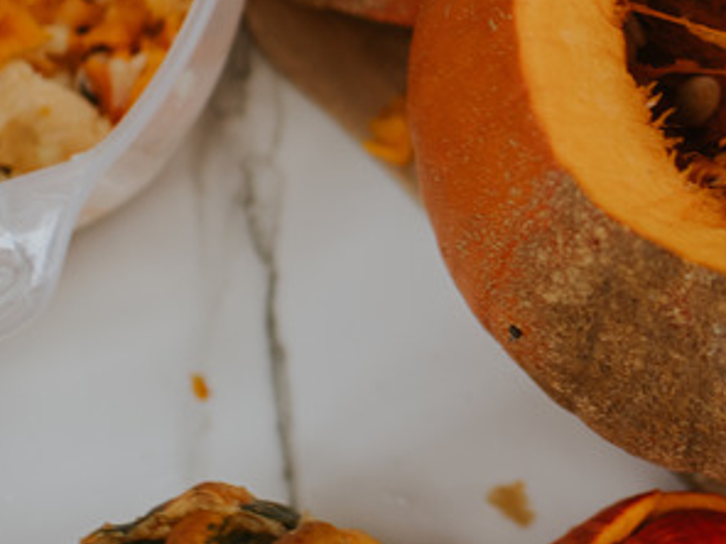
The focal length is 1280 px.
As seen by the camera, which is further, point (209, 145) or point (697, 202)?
point (209, 145)

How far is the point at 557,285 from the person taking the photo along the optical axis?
55 centimetres

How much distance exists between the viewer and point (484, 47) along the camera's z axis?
559 mm

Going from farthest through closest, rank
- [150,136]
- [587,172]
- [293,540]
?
[150,136] → [293,540] → [587,172]

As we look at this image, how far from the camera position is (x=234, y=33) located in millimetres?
810

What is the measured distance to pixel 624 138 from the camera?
546 mm

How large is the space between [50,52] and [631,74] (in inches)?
14.3

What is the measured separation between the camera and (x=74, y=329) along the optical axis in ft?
2.68

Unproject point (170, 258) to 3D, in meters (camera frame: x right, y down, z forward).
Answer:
(-0.12, -0.01, 0.83)

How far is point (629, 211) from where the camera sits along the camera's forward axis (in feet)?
1.71

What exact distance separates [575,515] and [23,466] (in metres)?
0.33

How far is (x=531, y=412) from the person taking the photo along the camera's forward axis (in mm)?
770

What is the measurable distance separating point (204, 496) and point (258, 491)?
0.11 metres

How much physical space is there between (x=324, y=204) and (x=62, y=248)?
0.60ft

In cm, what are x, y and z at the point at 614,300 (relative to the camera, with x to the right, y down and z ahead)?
(11, 1, 53)

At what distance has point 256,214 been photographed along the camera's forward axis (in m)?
0.83

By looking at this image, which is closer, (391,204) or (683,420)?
(683,420)

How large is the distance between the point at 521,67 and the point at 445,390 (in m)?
0.29

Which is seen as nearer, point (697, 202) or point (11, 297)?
point (697, 202)

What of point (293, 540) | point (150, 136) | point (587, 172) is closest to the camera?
point (587, 172)

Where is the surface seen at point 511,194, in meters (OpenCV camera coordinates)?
(0.06, -0.03, 0.55)

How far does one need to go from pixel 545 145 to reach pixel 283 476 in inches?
13.0

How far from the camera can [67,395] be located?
81 centimetres
